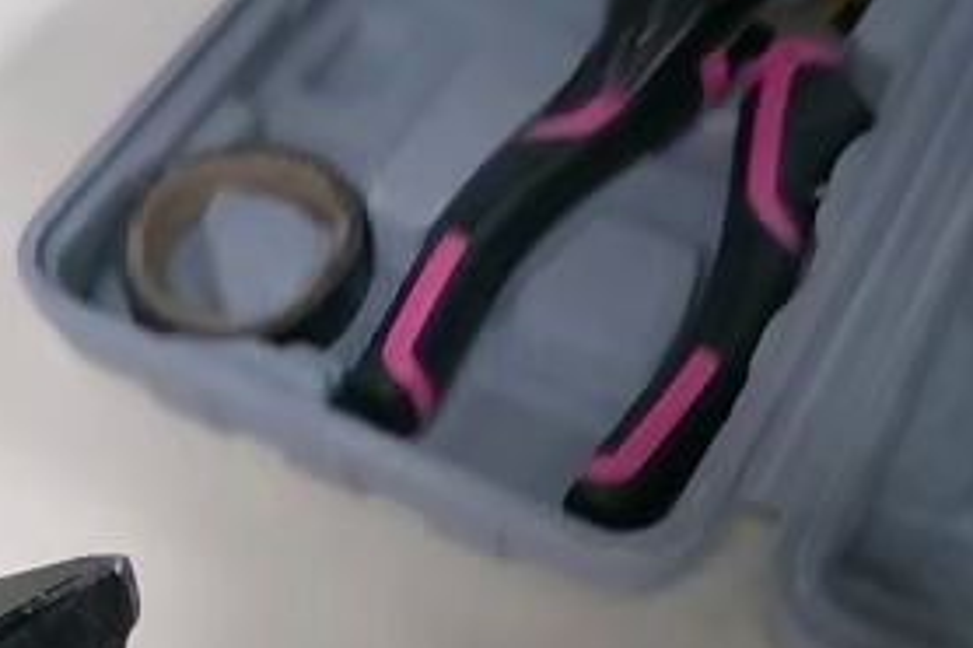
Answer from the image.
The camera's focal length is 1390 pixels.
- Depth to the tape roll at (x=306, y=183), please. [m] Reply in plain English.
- The distance between the lens and the tape roll at (x=306, y=183) is 0.235m.
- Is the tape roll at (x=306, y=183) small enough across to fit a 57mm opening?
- yep
